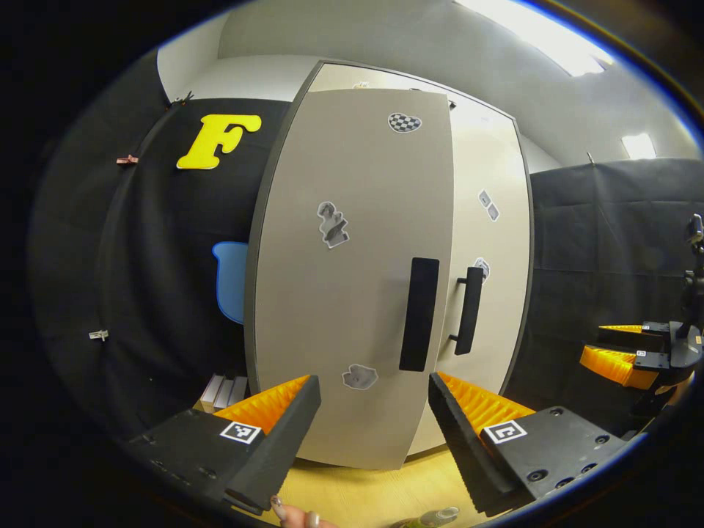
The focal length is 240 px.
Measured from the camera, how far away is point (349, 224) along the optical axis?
1.007 ft

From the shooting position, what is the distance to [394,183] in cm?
29.6

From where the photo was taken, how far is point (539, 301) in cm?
109.8

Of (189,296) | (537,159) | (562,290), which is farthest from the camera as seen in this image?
(537,159)

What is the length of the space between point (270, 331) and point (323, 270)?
0.135 metres

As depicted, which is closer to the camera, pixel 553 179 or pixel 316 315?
pixel 316 315

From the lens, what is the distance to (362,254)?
0.988 feet

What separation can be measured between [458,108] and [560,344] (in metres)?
1.444

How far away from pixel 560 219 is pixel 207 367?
82.19 inches

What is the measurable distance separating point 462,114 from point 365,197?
424 mm

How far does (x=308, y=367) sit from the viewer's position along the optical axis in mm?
312

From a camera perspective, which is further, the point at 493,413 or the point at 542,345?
the point at 542,345

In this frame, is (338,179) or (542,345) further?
(542,345)

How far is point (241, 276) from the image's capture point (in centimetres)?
79.0

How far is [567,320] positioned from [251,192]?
1778 mm

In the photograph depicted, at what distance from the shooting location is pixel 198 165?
0.697m

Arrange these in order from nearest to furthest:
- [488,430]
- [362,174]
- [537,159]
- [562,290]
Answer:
[488,430]
[362,174]
[562,290]
[537,159]

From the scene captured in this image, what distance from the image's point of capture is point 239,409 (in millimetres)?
89

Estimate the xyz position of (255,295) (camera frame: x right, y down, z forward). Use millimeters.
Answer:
(-146, 52, 331)

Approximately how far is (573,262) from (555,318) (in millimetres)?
408

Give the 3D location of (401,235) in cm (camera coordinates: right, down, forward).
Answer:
(6.2, -4.2, 29.1)

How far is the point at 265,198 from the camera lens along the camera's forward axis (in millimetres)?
337

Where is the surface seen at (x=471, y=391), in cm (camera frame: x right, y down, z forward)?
(6.6, 8.3, 10.2)
